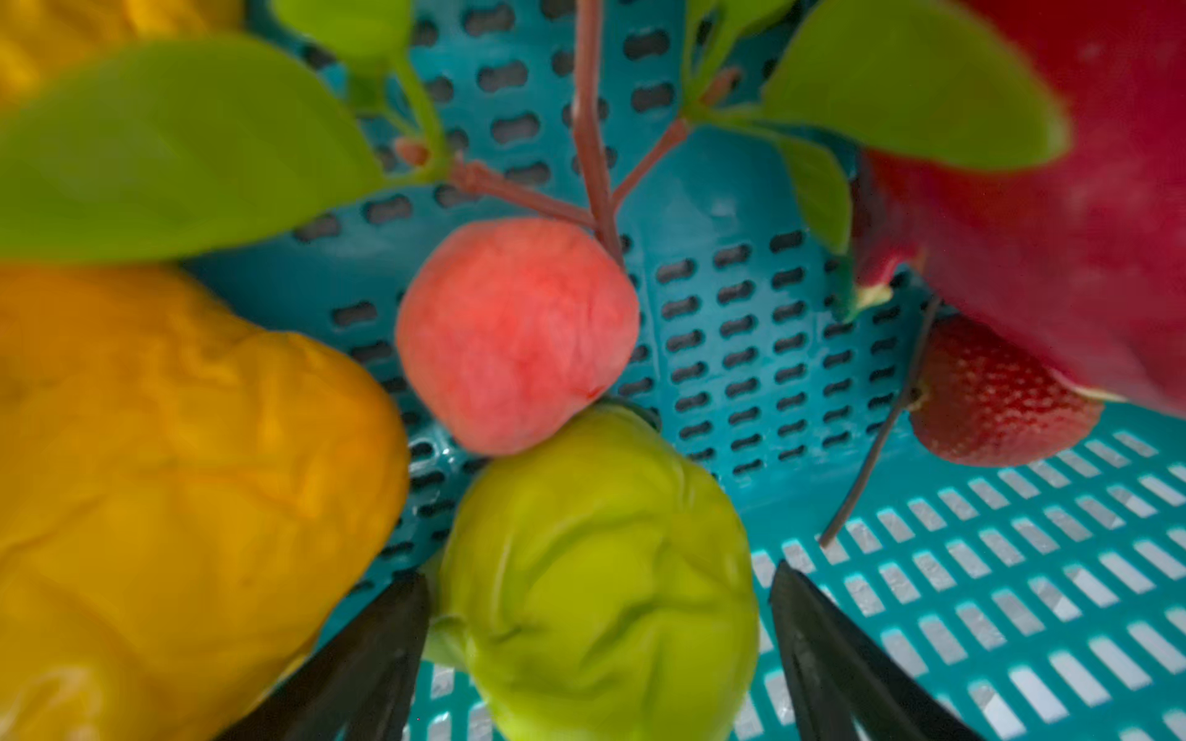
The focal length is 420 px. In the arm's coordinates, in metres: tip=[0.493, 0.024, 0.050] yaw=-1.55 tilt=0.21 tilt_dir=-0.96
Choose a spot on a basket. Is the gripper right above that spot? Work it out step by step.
Basket: at (705, 439)
Where the gripper would land: (594, 593)
Error right in the picture ≈ 0.038 m
Error up in the picture ≈ 0.016 m
Picture right, in the arm's axes = (cos(yaw), sin(yaw)) = (cos(-1.55), sin(-1.55)) = (0.021, -1.000)
Picture up, in the arm's axes = (-sin(yaw), cos(yaw)) = (1.000, 0.021)
Move = error right × picture right + error up × picture up = 0.038 × (0.021, -1.000) + 0.016 × (1.000, 0.021) = (0.017, -0.038) m
Target = tip + move = (0.493, 0.024) + (0.017, -0.038) = (0.510, -0.014) m
Distance to move = √(0.017² + (-0.038)²) = 0.042 m
Lined up (within 0.02 m)? 0.042 ≥ 0.02, so no
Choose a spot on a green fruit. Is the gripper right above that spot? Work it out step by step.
Green fruit: at (603, 615)
Where the gripper would land: (594, 593)
Error right in the picture ≈ -0.002 m
Error up in the picture ≈ 0.015 m, after correcting for the viewing angle (in raw pixels, the point is below the landing spot)
Picture right, in the arm's axes = (cos(yaw), sin(yaw)) = (cos(-1.55), sin(-1.55)) = (0.021, -1.000)
Picture up, in the arm's axes = (-sin(yaw), cos(yaw)) = (1.000, 0.021)
Move = error right × picture right + error up × picture up = -0.002 × (0.021, -1.000) + 0.015 × (1.000, 0.021) = (0.015, 0.002) m
Target = tip + move = (0.493, 0.024) + (0.015, 0.002) = (0.508, 0.026) m
Distance to move = √(0.015² + 0.002²) = 0.015 m
Lined up (within 0.02 m)? 0.015 < 0.02, so yes
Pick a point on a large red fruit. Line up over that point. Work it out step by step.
Large red fruit: at (1057, 192)
Where the gripper would land: (594, 593)
Error right in the picture ≈ 0.047 m
Error up in the picture ≈ 0.080 m
Picture right, in the arm's axes = (cos(yaw), sin(yaw)) = (cos(-1.55), sin(-1.55)) = (0.021, -1.000)
Picture up, in the arm's axes = (-sin(yaw), cos(yaw)) = (1.000, 0.021)
Move = error right × picture right + error up × picture up = 0.047 × (0.021, -1.000) + 0.080 × (1.000, 0.021) = (0.081, -0.045) m
Target = tip + move = (0.493, 0.024) + (0.081, -0.045) = (0.574, -0.021) m
Distance to move = √(0.081² + (-0.045)²) = 0.093 m
Lined up already (within 0.02 m)? 0.093 ≥ 0.02, so no
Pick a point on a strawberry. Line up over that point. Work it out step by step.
Strawberry: at (1002, 396)
Where the gripper would land: (594, 593)
Error right in the picture ≈ 0.096 m
Error up in the picture ≈ 0.038 m
Picture right, in the arm's axes = (cos(yaw), sin(yaw)) = (cos(-1.55), sin(-1.55)) = (0.021, -1.000)
Picture up, in the arm's axes = (-sin(yaw), cos(yaw)) = (1.000, 0.021)
Move = error right × picture right + error up × picture up = 0.096 × (0.021, -1.000) + 0.038 × (1.000, 0.021) = (0.040, -0.095) m
Target = tip + move = (0.493, 0.024) + (0.040, -0.095) = (0.533, -0.071) m
Distance to move = √(0.040² + (-0.095)²) = 0.103 m
Lined up already (within 0.02 m)? 0.103 ≥ 0.02, so no
